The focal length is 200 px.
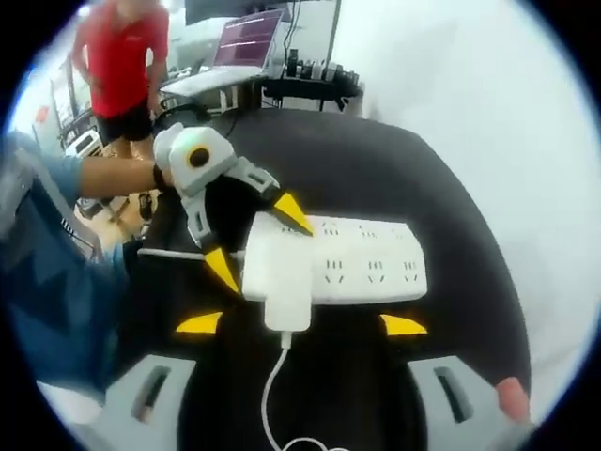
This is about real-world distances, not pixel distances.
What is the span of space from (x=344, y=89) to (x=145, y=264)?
1.307 meters

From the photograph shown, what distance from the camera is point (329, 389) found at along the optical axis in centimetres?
14.0

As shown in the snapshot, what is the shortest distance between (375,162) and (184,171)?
35.9 centimetres

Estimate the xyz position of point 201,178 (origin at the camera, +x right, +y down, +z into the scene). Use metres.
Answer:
(-0.109, -0.052, 0.192)

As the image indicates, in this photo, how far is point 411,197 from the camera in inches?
12.94

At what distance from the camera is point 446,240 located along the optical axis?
10.80 inches

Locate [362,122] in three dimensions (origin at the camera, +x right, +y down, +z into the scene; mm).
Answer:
(188, -329, 544)

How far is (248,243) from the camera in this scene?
0.631 ft

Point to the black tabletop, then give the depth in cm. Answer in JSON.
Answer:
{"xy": [376, 178], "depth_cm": 34.7}

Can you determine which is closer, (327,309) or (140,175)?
(327,309)

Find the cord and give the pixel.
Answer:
(265,401)

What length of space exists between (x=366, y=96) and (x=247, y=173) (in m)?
1.146

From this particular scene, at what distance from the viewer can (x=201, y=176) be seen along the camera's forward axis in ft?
0.618

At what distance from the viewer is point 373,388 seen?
140mm

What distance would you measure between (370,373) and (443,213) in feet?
1.038

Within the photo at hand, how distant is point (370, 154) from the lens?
0.406 m

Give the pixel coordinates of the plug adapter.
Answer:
[279,283]

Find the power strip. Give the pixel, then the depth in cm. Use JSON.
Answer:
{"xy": [362, 272], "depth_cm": 19.0}

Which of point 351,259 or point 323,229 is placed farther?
point 323,229

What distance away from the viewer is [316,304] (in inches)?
7.62

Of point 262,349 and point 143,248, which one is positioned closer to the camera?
point 262,349
